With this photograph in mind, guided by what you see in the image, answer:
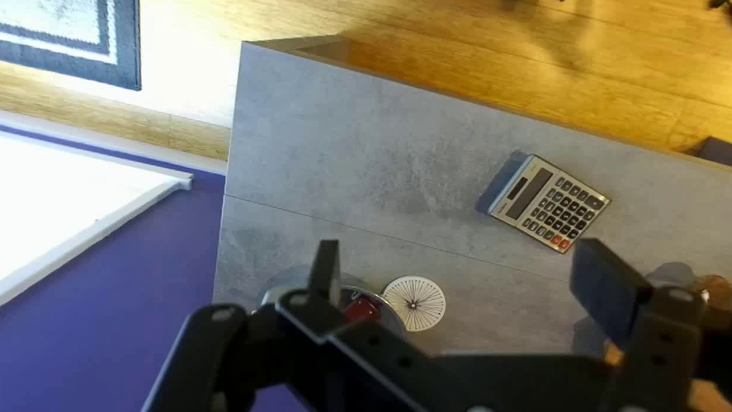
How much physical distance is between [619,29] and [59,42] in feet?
5.34

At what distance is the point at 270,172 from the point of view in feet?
2.13

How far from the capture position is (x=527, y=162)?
584 millimetres

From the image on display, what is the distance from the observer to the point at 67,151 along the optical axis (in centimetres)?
118.4

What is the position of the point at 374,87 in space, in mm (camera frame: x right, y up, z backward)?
(12, 160, -588)

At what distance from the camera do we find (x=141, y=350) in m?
0.64

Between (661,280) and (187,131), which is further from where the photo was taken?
(187,131)

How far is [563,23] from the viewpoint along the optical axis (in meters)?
1.23

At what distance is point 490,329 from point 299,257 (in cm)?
33.3

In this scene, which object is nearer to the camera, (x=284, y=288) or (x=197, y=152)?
(x=284, y=288)

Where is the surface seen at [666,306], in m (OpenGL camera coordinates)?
(0.077, -0.026, -0.109)

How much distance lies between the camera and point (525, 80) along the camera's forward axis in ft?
4.22

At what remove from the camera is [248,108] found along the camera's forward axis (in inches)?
24.31

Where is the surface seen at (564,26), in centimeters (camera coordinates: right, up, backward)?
(56.4, 51.2, -122.7)

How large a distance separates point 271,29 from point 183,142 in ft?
1.52

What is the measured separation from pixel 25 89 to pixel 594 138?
64.42 inches

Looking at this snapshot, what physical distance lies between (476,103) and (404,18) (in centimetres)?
75.7

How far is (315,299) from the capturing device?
11.7cm

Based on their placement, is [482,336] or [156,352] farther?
[482,336]

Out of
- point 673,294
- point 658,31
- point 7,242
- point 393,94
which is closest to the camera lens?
point 673,294

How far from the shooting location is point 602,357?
691mm

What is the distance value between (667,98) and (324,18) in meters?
1.04

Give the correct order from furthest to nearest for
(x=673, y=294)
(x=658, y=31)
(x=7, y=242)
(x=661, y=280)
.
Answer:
(x=658, y=31) > (x=7, y=242) > (x=661, y=280) > (x=673, y=294)
